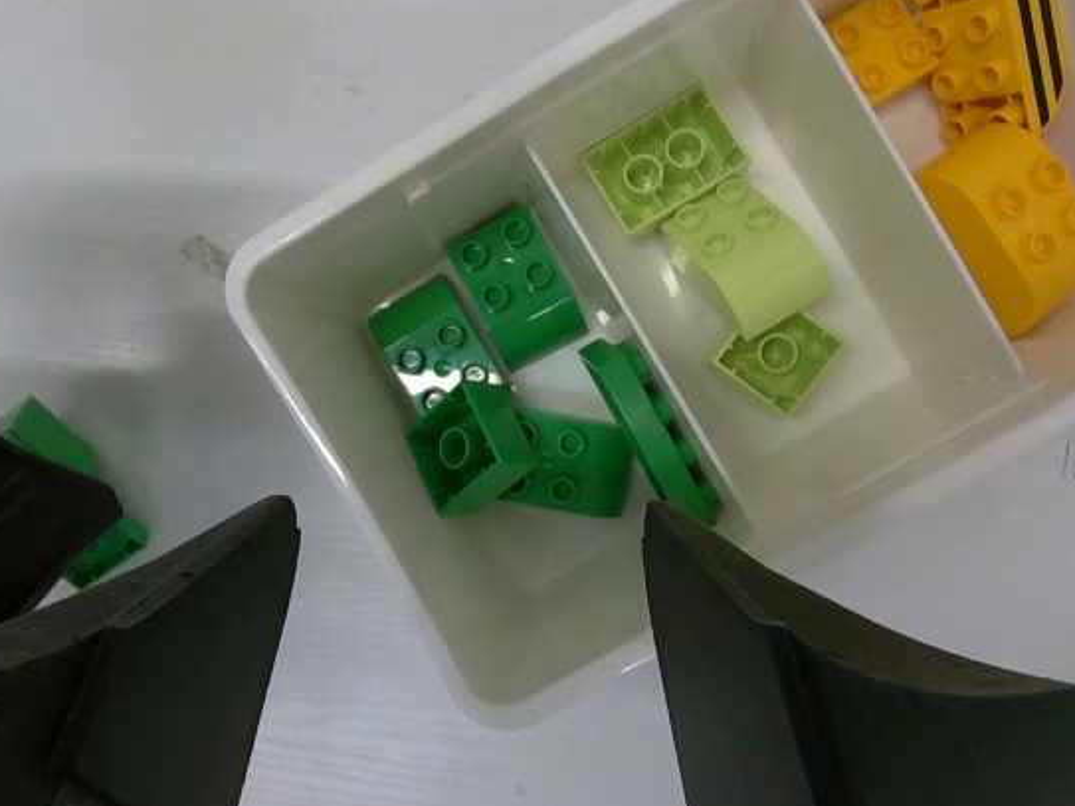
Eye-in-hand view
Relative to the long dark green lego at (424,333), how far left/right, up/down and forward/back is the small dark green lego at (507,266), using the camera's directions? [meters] right 0.028; up 0.022; back 0.003
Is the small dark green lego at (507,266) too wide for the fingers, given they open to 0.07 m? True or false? False
